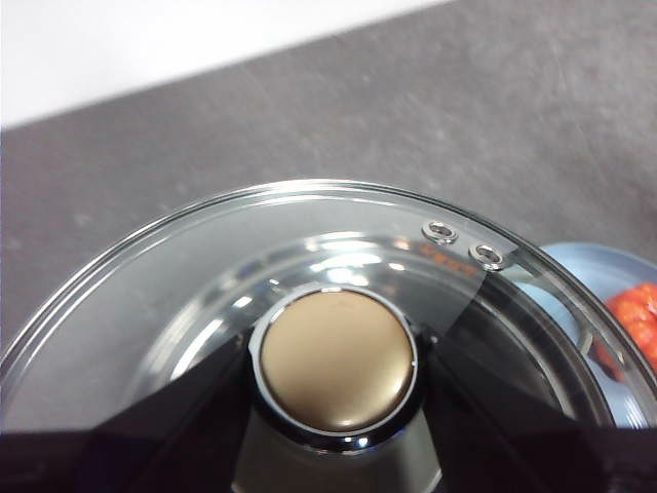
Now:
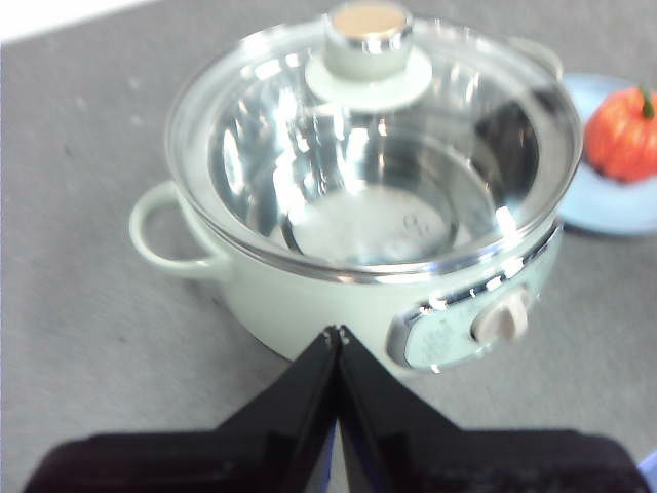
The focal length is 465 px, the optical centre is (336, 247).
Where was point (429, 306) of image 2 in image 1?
out of view
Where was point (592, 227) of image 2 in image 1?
hidden
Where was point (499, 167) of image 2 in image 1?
hidden
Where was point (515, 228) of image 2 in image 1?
out of view
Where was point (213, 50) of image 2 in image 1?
[173, 174]
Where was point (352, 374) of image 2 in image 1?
on the gripper
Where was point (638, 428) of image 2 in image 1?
out of view
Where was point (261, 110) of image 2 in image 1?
hidden
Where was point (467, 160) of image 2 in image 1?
hidden
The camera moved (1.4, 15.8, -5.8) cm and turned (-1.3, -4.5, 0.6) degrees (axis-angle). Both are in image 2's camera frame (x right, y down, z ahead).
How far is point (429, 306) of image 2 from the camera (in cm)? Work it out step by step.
In image 1: out of view, so can't triangulate
Depth: about 23.4 cm
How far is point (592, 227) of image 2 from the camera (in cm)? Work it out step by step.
In image 1: hidden, so can't triangulate
Depth: about 38.9 cm
